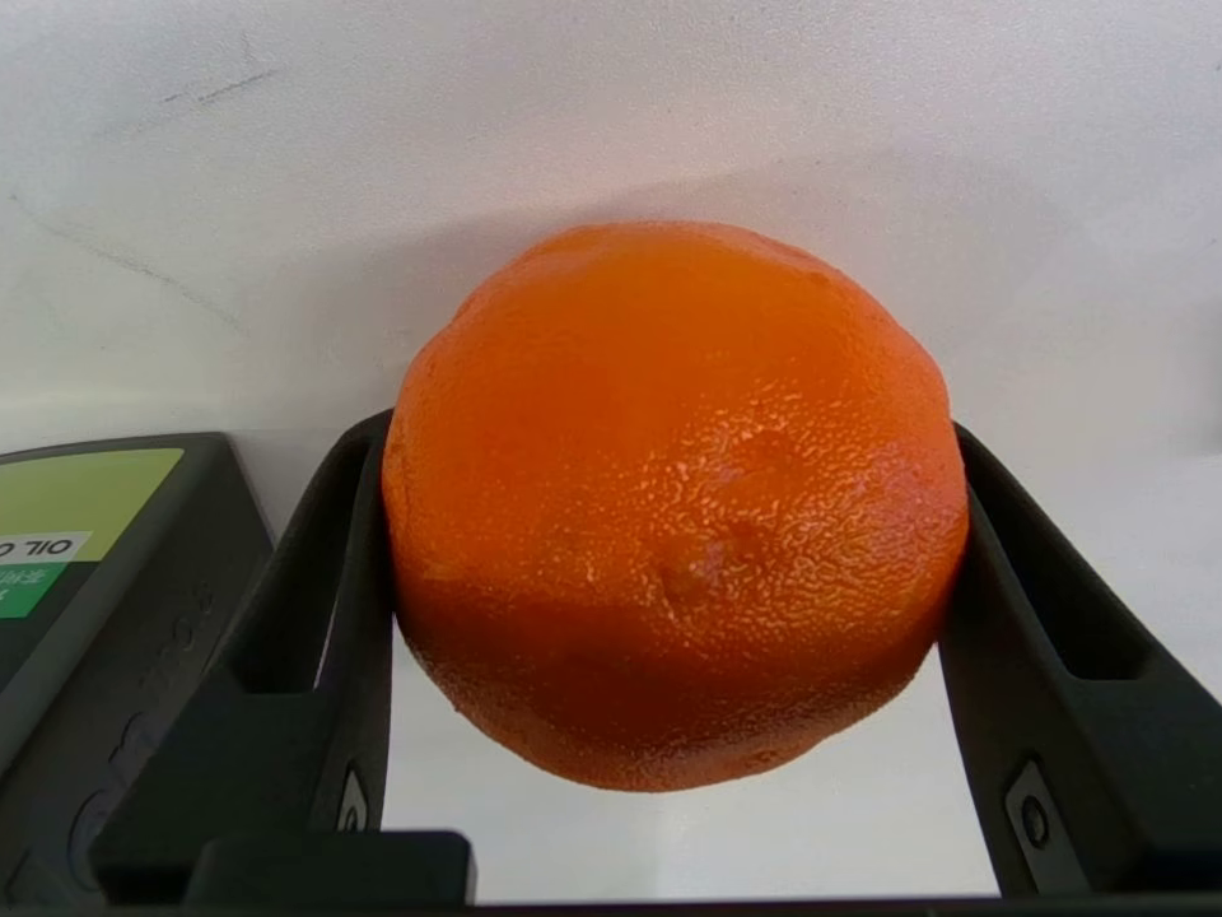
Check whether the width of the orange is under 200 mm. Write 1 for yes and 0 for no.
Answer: 1
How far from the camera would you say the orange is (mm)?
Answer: Seen from the camera, the orange lies at a depth of 79 mm.
